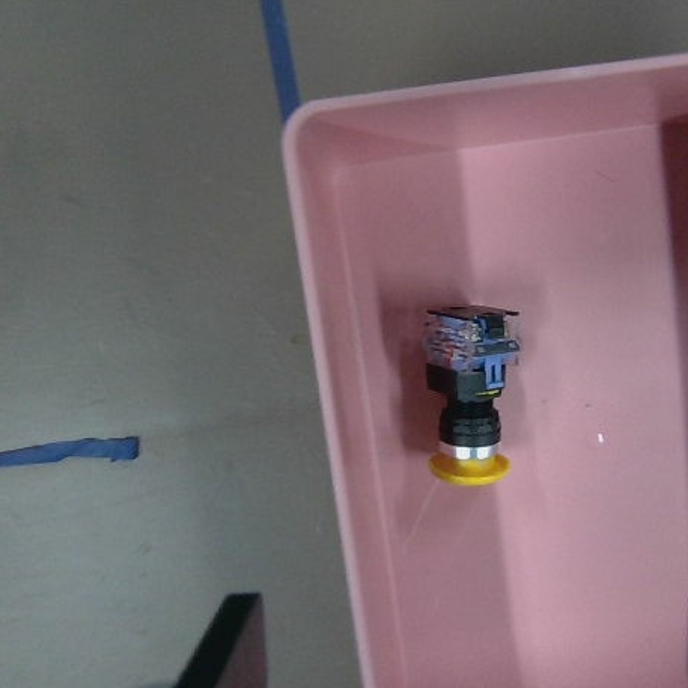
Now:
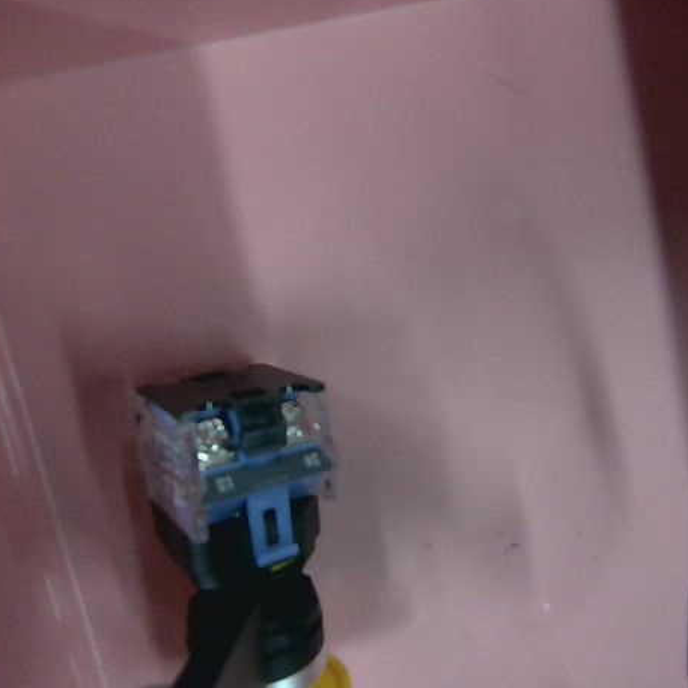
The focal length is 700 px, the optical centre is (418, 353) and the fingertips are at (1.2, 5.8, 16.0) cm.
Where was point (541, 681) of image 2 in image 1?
[595, 478]
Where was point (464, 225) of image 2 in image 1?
[577, 242]
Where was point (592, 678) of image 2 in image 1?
[621, 478]
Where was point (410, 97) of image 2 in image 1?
[556, 180]
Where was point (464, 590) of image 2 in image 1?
[561, 426]
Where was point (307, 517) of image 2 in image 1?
[505, 373]
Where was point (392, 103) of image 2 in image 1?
[547, 182]
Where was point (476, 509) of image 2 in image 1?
[571, 385]
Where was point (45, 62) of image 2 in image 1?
[385, 154]
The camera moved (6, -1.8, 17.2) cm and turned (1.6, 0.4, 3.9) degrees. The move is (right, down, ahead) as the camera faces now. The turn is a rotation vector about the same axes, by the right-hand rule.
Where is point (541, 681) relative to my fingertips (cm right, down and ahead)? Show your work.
Match in image 1: (595, 478)
Lens distortion: small
With the camera's turn undone = (595, 478) rotated by (-1.6, -0.4, -3.9) degrees = (599, 486)
Parallax in y = 486 - 681 = -195 px
Pixels from centre = 486 - 353 = 133 px
Depth = (focal length * move down - pixels from centre * move ahead) / parallax = (700 * (-1.8) - 133 * 17.2) / (-195) = (-1260 - 2287.6) / (-195) = -3547.6 / (-195) = 18.2 cm
Right of the camera = (x - centre x) * depth / focal length = (541 - 418) * 18.2 / 700 = 3.2 cm
Down from the camera = (y - centre y) * depth / focal length = (681 - 353) * 18.2 / 700 = 8.5 cm
From the fingertips = (right, down, depth) - fingertips = (3.2, 8.5, 18.2) - (1.2, 5.8, 16.0) = (2.0, 2.7, 2.2) cm
Between the fingers? no
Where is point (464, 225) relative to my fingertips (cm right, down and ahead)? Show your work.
Match in image 1: (577, 242)
Lens distortion: small
With the camera's turn undone = (577, 242) rotated by (-1.6, -0.4, -3.9) degrees = (564, 252)
Parallax in x = 564 - 464 = 100 px
Pixels from centre = 564 - 418 = 146 px
Depth = (focal length * move right - pixels from centre * move ahead) / parallax = (700 * 6 - 146 * 17.2) / 100 = (4200 - 2511.2) / 100 = 1688.8 / 100 = 16.9 cm
Right of the camera = (x - centre x) * depth / focal length = (464 - 418) * 16.9 / 700 = 1.1 cm
Down from the camera = (y - centre y) * depth / focal length = (225 - 353) * 16.9 / 700 = -3.1 cm
From the fingertips = (right, down, depth) - fingertips = (1.1, -3.1, 16.9) - (1.2, 5.8, 16.0) = (-0.1, -8.9, 0.9) cm
Between the fingers? no
